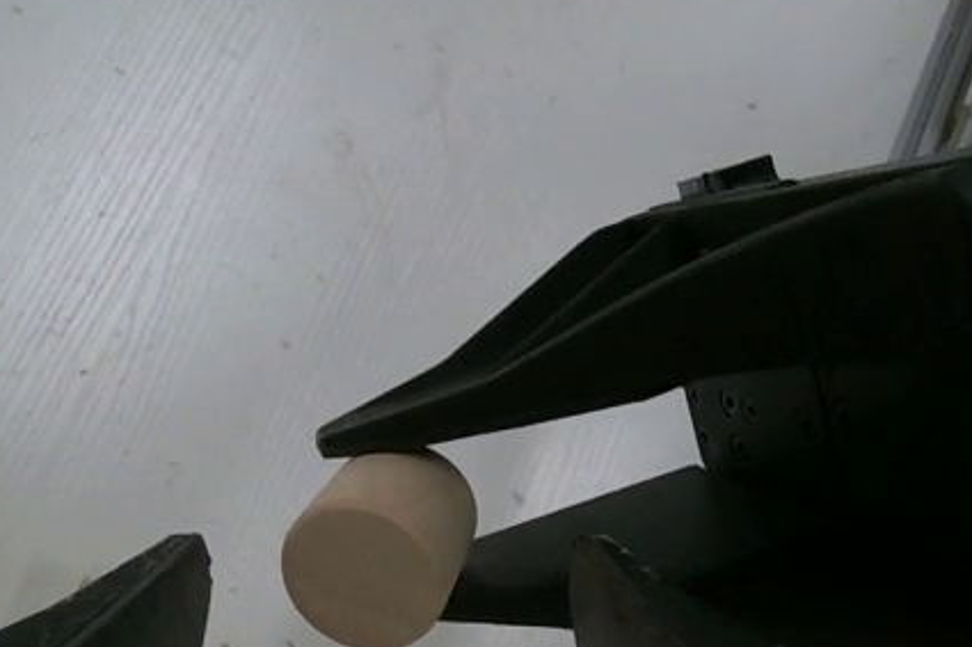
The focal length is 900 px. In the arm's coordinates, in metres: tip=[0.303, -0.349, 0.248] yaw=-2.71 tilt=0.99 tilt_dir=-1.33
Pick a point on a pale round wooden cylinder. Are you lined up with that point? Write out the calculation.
Pale round wooden cylinder: at (373, 556)
Where the gripper would land if it went straight down: (379, 553)
Error right in the image ≈ 0.000 m
Error up in the image ≈ 0.000 m
Image right, in the arm's axes = (cos(yaw), sin(yaw)) = (cos(-2.71), sin(-2.71)) = (-0.908, -0.418)
Image up, in the arm's axes = (-sin(yaw), cos(yaw)) = (0.418, -0.908)
Move = error right × image right + error up × image up = 0.000 × (-0.908, -0.418) + 0.000 × (0.418, -0.908) = (0.000, 0.000) m
Goal = tip + move = (0.303, -0.349) + (0.000, 0.000) = (0.303, -0.349) m
Length of the move = √(0.000² + 0.000²) = 0.000 m
Lined up (within 0.02 m)? 0.000 < 0.02, so yes
